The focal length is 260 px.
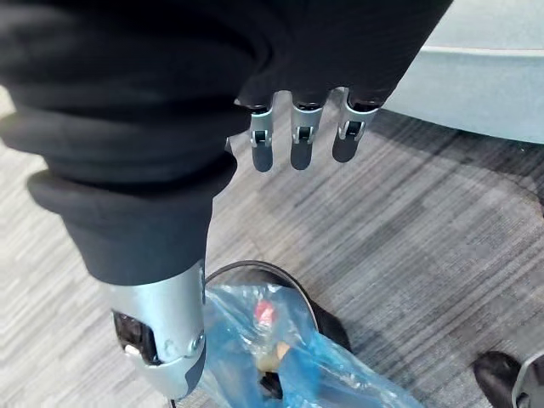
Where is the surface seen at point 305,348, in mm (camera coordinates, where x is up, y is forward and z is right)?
(-164, 311, 49)

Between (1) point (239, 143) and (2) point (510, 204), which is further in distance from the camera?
(1) point (239, 143)

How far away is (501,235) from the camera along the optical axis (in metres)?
0.430

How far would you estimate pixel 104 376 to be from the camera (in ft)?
2.118

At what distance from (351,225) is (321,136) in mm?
270

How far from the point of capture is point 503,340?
379mm

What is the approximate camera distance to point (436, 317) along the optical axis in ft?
1.389

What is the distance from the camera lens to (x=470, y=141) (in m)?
0.511

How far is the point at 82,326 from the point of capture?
751 mm

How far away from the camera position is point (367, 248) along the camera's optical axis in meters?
0.510

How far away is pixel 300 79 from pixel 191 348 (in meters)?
0.080

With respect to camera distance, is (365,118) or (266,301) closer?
(365,118)

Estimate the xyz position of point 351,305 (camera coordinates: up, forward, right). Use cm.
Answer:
(-17.3, 48.2, 16.2)

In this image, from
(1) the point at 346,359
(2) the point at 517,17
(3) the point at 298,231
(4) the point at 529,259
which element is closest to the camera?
(2) the point at 517,17

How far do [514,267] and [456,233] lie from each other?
3.69 inches

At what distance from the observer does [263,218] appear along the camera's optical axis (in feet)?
2.108

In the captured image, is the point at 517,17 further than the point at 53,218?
No

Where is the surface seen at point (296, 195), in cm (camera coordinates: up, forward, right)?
(4.5, 63.3, 7.7)

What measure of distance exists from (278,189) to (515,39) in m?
0.493

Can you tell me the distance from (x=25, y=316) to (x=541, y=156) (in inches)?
58.30

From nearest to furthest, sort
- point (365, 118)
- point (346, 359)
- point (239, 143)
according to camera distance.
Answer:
point (365, 118) → point (346, 359) → point (239, 143)

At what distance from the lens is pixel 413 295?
1.472 feet
